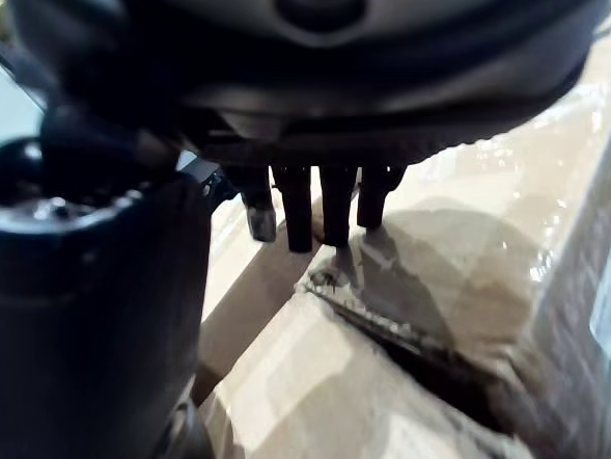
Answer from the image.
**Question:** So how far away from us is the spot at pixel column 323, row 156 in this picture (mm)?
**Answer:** The camera is 64 mm from the spot at pixel column 323, row 156.

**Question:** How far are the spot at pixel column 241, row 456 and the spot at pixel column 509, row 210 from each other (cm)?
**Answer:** Close to 10.3 cm.

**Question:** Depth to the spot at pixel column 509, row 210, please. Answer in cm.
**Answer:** That's 8.8 cm.

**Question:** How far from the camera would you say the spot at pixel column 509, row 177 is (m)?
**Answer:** Estimated at 0.097 m.

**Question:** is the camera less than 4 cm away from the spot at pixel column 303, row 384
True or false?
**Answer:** False.

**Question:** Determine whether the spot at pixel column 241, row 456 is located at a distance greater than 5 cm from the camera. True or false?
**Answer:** True.

